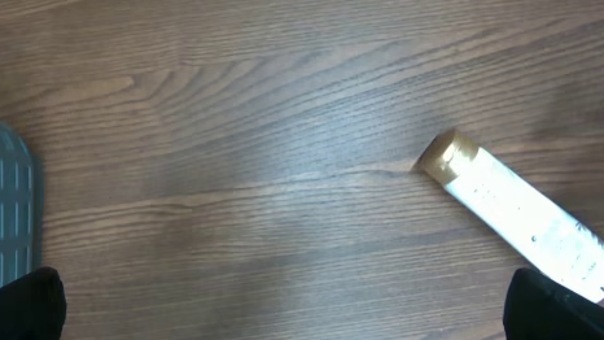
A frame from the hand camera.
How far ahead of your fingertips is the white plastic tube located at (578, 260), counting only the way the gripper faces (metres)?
0.201 metres ahead.
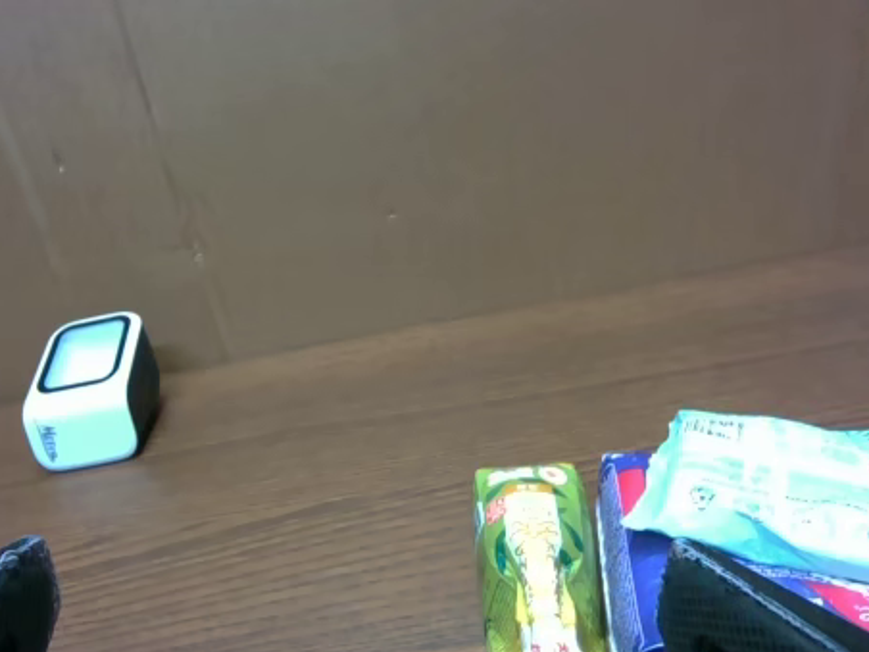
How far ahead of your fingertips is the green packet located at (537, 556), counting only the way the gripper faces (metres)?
0.139 metres ahead.
